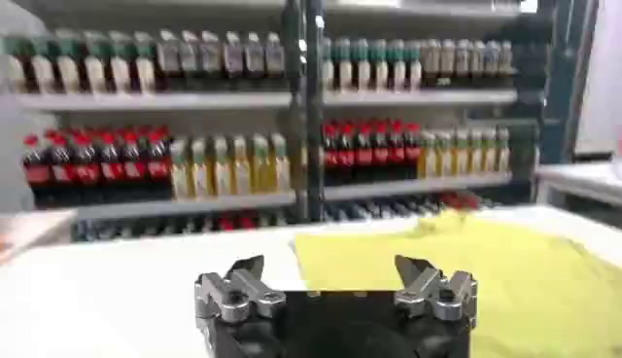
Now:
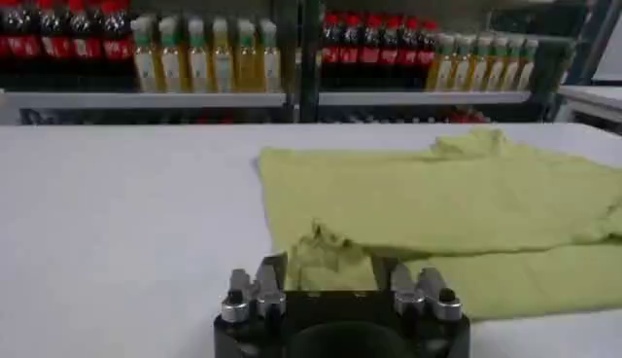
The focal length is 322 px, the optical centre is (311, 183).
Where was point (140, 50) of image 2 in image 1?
[176, 167]
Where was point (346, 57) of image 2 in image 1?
[345, 159]
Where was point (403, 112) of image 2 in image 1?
[400, 198]
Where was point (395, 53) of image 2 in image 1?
[386, 151]
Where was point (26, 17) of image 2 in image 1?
[91, 149]
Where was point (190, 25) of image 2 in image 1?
[216, 144]
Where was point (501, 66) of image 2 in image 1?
[480, 154]
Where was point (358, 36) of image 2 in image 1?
[353, 141]
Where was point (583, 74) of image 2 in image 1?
[563, 151]
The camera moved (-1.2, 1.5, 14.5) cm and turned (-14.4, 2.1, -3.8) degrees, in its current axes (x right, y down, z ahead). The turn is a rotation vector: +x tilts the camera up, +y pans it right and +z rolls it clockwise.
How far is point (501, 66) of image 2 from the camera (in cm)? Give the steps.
Match in image 1: (480, 154)
Lens distortion: small
Without the rotation = (480, 154) rotated by (14.4, -2.1, 3.8) degrees = (478, 82)
Shift in x = 478 - 501 = -23 px
Pixels from centre = 478 - 311 = 167 px
Depth = (focal length × move right - pixels from centre × move ahead) / shift = (322 × (-1.2) - 167 × 14.5) / (-23) = (-386.4 - 2421.5) / (-23) = -2807.9 / (-23) = 122.1 cm
